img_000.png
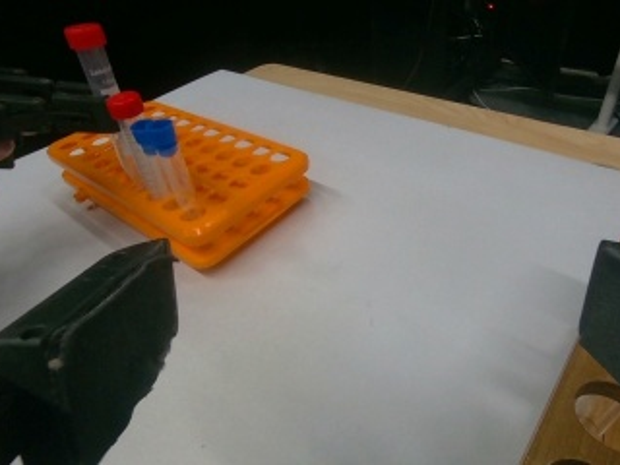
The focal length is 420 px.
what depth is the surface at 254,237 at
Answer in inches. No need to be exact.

About 14 inches

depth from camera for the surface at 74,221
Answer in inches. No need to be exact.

About 16 inches

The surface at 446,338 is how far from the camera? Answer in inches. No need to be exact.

About 10 inches

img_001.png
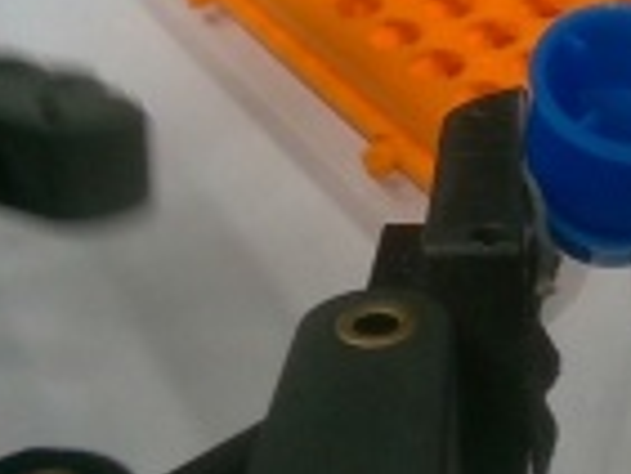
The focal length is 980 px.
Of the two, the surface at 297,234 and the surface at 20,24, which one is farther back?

The surface at 20,24

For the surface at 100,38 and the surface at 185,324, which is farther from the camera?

The surface at 100,38

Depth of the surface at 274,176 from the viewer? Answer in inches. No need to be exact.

About 14 inches

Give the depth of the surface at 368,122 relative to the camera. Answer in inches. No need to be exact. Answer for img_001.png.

About 13 inches

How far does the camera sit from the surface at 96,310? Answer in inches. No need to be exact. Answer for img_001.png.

About 13 inches

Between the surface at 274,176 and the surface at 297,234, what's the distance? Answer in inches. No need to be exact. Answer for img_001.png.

About 1 inch

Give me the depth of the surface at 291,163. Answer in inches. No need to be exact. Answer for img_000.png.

About 13 inches

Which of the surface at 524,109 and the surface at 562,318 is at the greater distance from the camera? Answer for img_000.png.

The surface at 524,109

